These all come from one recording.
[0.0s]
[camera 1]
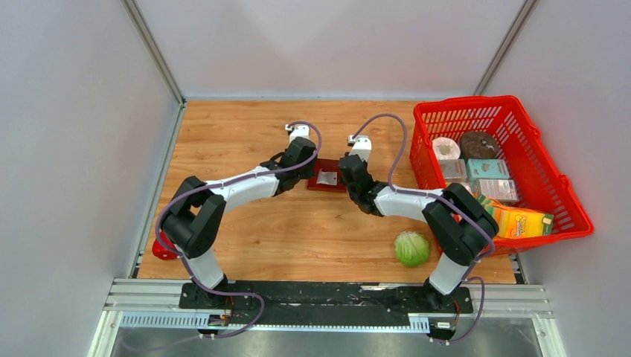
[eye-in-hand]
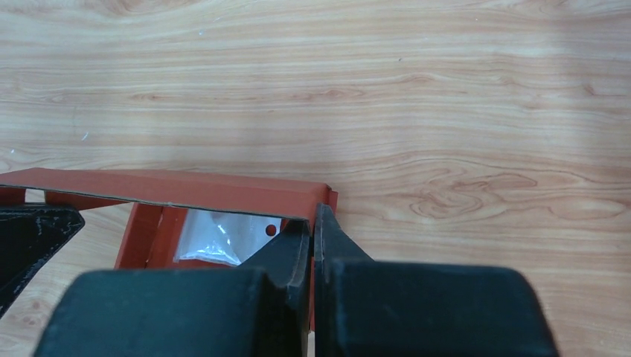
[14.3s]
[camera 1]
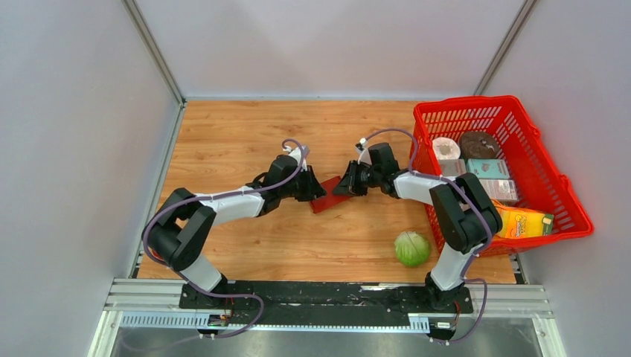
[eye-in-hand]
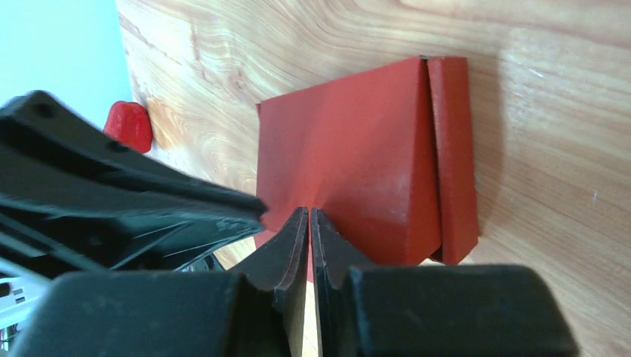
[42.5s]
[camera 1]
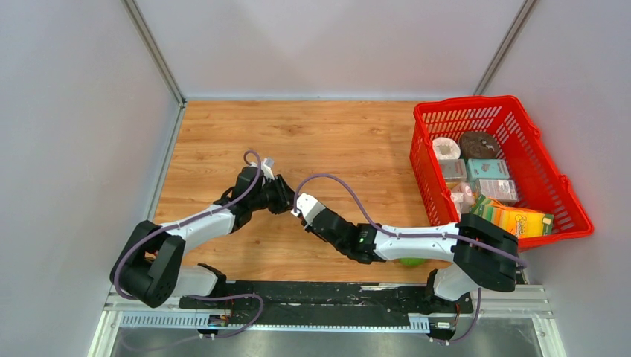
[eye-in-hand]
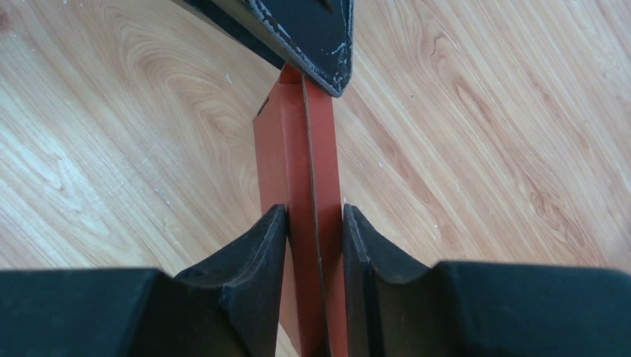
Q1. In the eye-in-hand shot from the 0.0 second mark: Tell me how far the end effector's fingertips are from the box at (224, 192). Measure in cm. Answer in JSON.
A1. {"answer_cm": 4.4}

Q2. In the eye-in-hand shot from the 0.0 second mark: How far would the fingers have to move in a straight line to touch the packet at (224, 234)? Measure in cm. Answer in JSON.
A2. {"answer_cm": 8.6}

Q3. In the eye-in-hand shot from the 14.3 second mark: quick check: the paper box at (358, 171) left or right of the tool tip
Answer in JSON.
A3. {"answer": "right"}

